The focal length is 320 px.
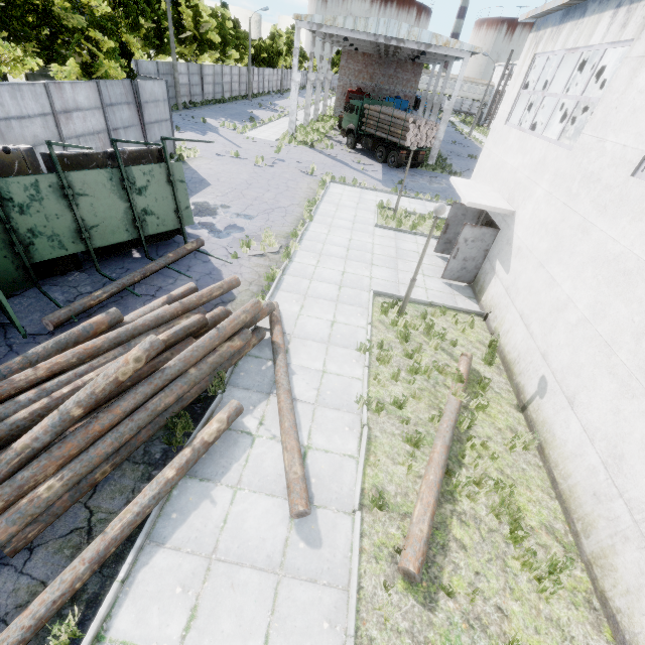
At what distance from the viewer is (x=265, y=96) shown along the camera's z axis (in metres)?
55.4

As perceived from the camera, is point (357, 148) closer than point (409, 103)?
Yes

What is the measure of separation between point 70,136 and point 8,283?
8.46 m

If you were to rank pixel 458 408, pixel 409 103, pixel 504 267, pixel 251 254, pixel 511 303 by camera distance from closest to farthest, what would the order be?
pixel 458 408 < pixel 511 303 < pixel 504 267 < pixel 251 254 < pixel 409 103

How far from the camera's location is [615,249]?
5949 mm

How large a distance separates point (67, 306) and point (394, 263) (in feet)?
34.2

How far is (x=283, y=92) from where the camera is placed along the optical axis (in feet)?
217

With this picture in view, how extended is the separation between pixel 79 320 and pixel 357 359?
22.6 ft

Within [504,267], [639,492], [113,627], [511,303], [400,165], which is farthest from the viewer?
[400,165]

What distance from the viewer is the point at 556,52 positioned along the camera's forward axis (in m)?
9.62

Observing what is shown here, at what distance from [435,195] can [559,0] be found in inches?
437

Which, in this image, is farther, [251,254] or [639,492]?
[251,254]

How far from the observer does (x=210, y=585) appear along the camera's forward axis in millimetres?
4379

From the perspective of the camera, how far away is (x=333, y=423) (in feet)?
21.8

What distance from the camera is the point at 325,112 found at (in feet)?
147

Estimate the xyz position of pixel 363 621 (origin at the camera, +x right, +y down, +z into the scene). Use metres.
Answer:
(0.55, 4.00, 4.32)

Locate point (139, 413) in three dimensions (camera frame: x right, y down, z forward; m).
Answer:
(-3.09, 1.54, 5.45)

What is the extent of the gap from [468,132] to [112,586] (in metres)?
67.4

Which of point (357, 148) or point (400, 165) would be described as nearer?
point (400, 165)

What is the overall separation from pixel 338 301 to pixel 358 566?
22.4 ft

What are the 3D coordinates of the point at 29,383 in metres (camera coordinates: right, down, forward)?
(-4.82, 1.00, 5.31)

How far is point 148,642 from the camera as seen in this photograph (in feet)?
12.7

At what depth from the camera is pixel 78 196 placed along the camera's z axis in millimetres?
8562
